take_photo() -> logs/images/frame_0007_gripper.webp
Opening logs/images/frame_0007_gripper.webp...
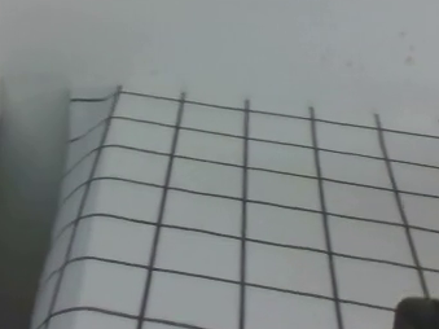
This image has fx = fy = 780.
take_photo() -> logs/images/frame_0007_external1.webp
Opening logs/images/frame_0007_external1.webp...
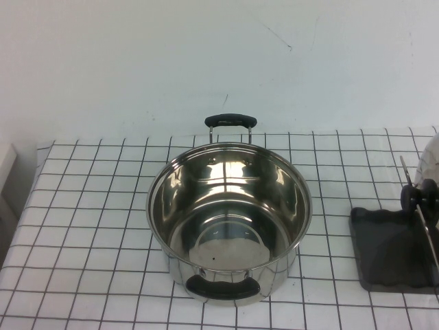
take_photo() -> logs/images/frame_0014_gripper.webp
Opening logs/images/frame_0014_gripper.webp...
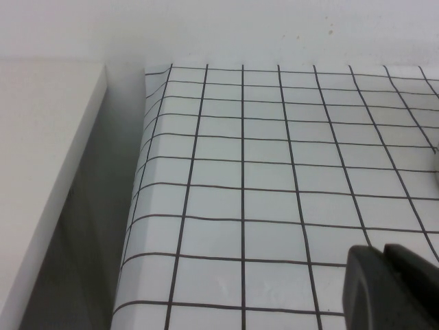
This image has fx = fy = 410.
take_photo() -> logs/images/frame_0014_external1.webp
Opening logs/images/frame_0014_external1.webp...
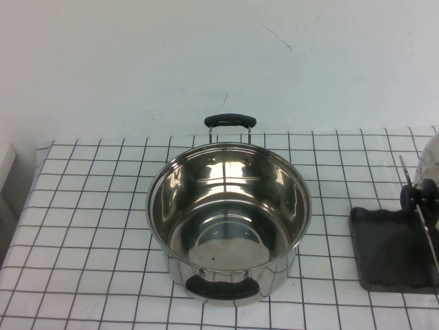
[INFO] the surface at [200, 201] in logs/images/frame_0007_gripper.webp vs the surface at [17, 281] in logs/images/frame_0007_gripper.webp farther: The surface at [17, 281] in logs/images/frame_0007_gripper.webp
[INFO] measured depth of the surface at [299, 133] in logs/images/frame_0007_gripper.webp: 56.1 cm
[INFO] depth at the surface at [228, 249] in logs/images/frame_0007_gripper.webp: 43.3 cm
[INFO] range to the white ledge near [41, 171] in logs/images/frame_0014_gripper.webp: 37.6 cm
